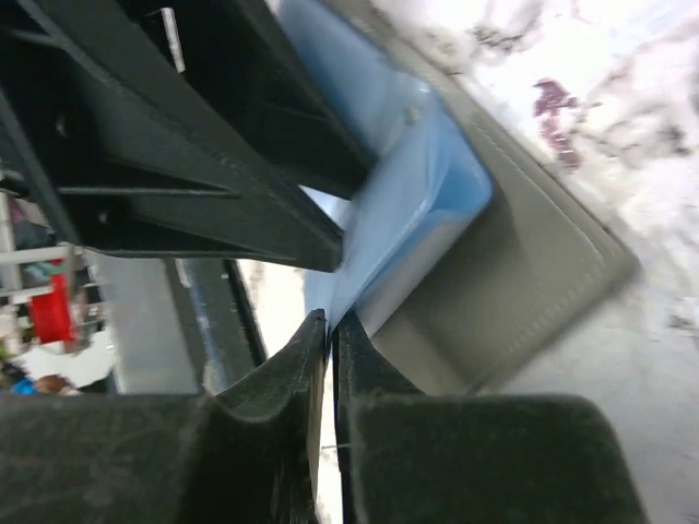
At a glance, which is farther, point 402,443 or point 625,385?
point 625,385

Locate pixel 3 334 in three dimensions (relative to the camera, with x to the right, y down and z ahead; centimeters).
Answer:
(-73.9, 14.7, 89.5)

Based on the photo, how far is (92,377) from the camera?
1065mm

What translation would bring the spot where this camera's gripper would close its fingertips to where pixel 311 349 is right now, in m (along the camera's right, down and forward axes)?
(-0.004, 0.002, -0.043)

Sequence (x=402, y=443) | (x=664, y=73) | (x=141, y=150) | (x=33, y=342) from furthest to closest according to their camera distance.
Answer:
(x=33, y=342) > (x=141, y=150) > (x=664, y=73) > (x=402, y=443)

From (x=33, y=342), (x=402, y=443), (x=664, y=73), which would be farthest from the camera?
(x=33, y=342)

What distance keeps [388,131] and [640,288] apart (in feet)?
0.280

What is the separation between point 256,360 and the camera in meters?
0.289

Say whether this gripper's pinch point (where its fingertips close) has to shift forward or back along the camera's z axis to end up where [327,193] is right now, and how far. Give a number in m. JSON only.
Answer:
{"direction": "forward", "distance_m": 0.024}

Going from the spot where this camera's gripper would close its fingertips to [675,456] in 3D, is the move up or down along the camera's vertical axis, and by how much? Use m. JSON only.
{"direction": "down", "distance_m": 0.026}

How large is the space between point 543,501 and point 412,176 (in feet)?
0.324

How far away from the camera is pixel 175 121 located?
0.098 meters

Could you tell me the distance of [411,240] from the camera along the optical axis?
118 mm

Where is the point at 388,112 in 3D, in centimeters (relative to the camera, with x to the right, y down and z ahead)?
(1.1, -5.0, 14.0)

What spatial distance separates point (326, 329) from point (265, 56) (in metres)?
0.089

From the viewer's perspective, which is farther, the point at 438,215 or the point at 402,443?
the point at 438,215

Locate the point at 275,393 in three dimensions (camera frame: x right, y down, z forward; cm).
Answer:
(-1.4, 2.4, 8.0)

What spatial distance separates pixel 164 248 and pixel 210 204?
24mm

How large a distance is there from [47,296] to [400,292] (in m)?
1.034

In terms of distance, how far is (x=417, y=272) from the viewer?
0.458ft

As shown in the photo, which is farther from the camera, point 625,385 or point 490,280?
point 490,280

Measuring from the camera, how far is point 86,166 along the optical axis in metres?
0.119

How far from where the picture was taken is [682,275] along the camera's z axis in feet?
0.308

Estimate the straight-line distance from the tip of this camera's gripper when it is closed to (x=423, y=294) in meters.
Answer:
0.033

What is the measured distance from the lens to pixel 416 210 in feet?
0.359

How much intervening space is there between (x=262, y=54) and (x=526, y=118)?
0.276ft

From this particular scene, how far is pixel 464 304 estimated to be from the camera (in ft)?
0.464
